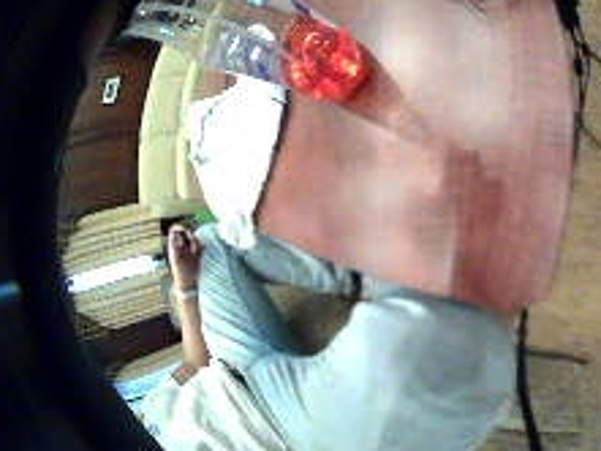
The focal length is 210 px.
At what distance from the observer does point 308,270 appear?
620mm

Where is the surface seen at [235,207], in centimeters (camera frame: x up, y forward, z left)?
(3.0, 38.2, 12.0)

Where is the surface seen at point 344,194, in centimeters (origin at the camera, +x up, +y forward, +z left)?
(3.2, 20.8, -4.4)

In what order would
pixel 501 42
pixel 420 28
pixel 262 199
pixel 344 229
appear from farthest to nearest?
pixel 262 199, pixel 344 229, pixel 420 28, pixel 501 42

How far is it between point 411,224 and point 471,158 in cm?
7.2

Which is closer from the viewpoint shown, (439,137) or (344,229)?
(439,137)

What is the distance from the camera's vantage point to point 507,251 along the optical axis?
0.319ft

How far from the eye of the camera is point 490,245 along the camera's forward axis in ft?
0.351

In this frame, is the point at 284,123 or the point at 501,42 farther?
the point at 284,123

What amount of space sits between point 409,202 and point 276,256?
0.487 meters

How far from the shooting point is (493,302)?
111 millimetres

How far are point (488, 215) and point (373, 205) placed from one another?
10.0 cm

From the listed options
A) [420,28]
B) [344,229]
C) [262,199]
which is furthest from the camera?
[262,199]

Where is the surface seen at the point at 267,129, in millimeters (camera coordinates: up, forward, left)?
(129, 268, 50)

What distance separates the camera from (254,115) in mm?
294

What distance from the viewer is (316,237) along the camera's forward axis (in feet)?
0.843

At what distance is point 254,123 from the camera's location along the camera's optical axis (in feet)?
0.977

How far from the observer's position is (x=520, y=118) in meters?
0.069

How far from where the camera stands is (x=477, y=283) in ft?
0.395

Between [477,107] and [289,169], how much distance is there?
226 millimetres

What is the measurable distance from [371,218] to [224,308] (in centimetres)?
41.8

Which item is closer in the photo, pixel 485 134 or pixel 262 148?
pixel 485 134

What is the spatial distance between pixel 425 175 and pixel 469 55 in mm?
105
